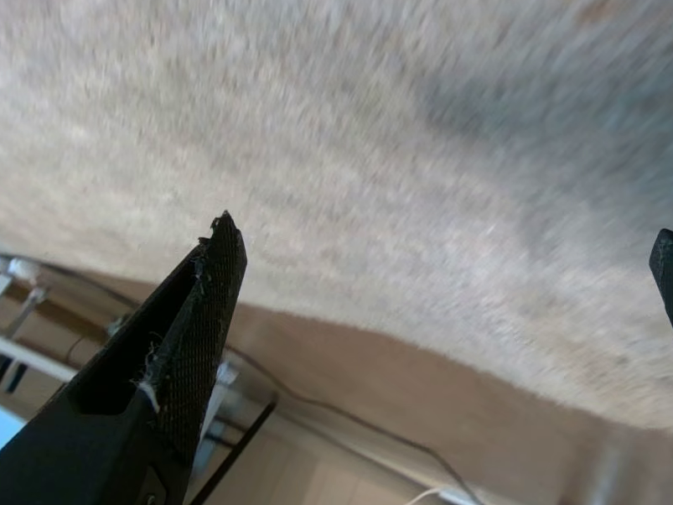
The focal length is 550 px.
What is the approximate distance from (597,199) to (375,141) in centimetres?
7.5

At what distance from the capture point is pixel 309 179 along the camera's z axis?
0.765 ft

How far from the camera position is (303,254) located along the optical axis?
0.325m

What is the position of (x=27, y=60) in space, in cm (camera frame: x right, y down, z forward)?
(-13.5, -8.4, 26.0)

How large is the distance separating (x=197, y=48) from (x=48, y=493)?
149 millimetres

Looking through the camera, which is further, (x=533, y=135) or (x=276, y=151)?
(x=276, y=151)

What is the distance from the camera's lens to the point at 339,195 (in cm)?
23.3

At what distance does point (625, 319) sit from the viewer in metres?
0.207

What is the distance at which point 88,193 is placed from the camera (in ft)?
1.405

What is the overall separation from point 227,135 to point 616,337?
190 mm

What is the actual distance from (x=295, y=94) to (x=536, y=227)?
9.2 cm

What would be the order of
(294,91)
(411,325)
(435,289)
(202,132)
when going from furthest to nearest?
(411,325), (435,289), (202,132), (294,91)

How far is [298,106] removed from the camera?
7.41 inches

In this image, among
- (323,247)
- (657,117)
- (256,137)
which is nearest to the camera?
(657,117)

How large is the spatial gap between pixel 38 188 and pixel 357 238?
339 millimetres

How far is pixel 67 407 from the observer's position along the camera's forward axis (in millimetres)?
85

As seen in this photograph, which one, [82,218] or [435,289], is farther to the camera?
[82,218]

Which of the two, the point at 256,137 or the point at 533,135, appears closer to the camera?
the point at 533,135

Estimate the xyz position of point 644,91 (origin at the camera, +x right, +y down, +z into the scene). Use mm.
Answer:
(69, -36, 115)

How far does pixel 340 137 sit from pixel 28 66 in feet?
0.532

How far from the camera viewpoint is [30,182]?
0.479m

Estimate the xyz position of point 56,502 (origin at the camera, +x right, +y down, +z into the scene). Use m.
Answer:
(-0.036, 0.032, 0.072)

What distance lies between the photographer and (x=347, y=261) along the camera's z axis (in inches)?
11.88
